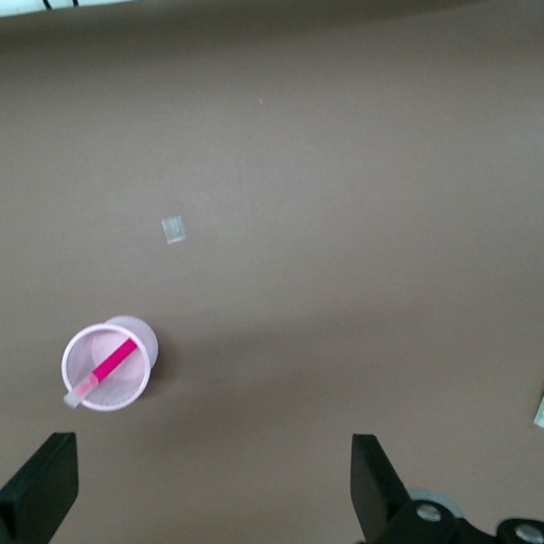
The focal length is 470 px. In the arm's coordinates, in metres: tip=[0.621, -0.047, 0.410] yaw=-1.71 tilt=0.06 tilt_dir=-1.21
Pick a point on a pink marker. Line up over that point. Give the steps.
Pink marker: pixel (100, 374)
Spot straight below the gripper: (219, 301)
Gap right in the image ≈ -0.132 m
Gap up in the image ≈ -0.068 m
Image right, in the arm's axes = (cos(yaw), sin(yaw)) = (cos(-1.71), sin(-1.71)) = (-0.139, -0.990)
Image up, in the arm's axes = (-sin(yaw), cos(yaw)) = (0.990, -0.139)
Move = gap right × image right + gap up × image up = -0.132 × (-0.139, -0.990) + (-0.068) × (0.990, -0.139) = (-0.049, 0.140) m
Goal = tip + move = (0.621, -0.047) + (-0.049, 0.140) = (0.572, 0.093) m
Distance to move = √((-0.049)² + 0.140²) = 0.148 m
Lined up already (within 0.02 m)? 0.148 ≥ 0.02, so no
